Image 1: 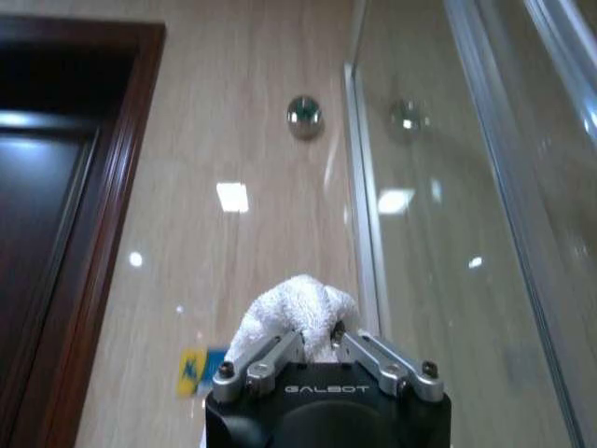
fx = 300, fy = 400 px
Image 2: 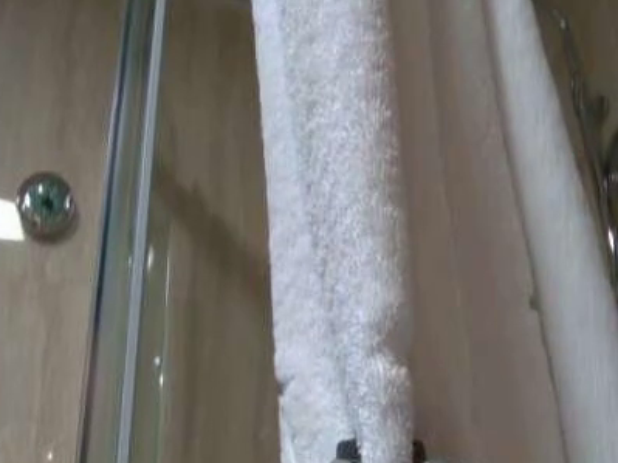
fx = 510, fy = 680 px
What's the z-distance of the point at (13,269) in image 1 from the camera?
approximately 65.6 cm
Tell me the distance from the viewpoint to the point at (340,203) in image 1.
approximately 66.9 cm
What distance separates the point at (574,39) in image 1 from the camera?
approximately 23.0 cm
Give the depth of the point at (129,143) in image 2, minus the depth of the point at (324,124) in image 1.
-15.9 cm
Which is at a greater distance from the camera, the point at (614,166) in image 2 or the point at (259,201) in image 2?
the point at (259,201) in image 2
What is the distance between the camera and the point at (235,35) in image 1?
approximately 85.4 cm
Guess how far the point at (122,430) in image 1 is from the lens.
approximately 51.7 cm
